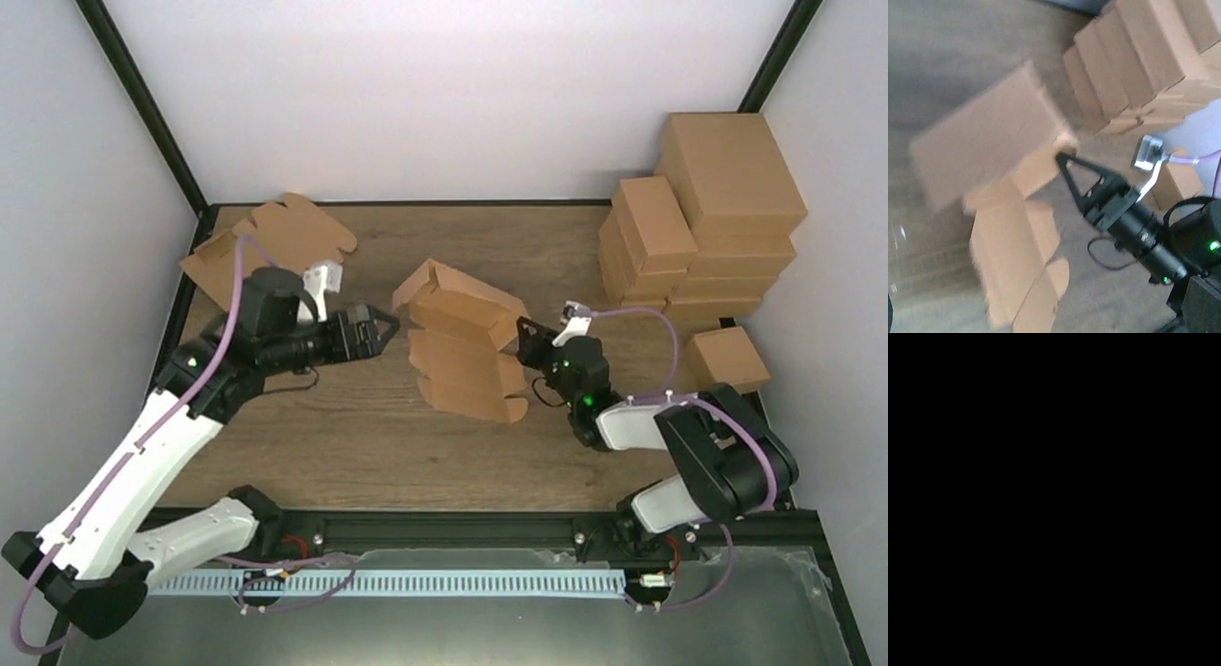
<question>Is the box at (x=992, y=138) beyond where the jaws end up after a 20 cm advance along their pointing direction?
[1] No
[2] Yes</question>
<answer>[1] No</answer>
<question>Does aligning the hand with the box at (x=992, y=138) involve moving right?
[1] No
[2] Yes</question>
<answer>[1] No</answer>
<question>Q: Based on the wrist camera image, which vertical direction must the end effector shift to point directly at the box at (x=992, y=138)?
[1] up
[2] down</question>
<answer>[1] up</answer>
